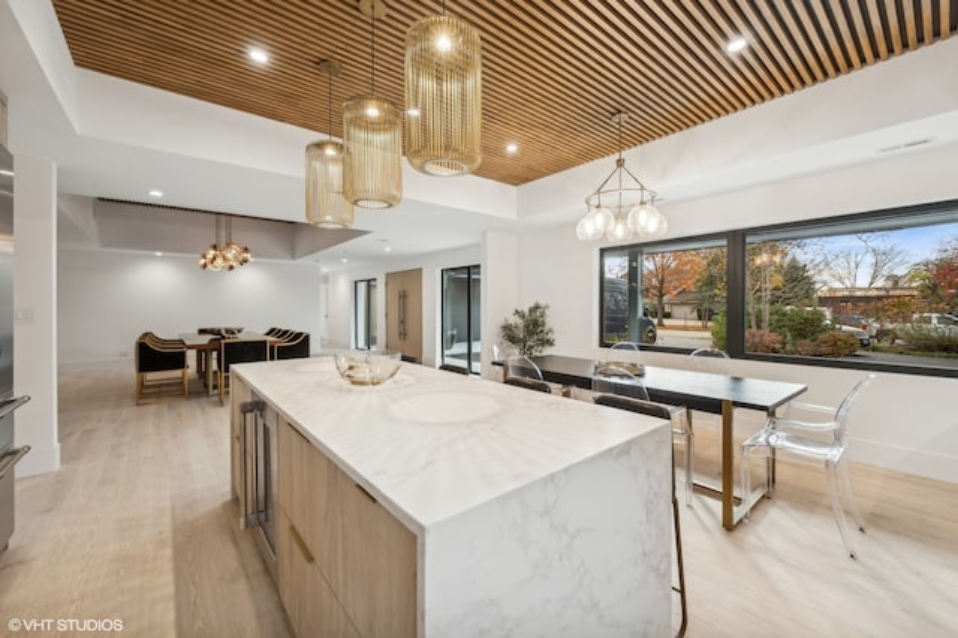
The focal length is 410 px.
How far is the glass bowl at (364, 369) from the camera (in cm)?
218.2
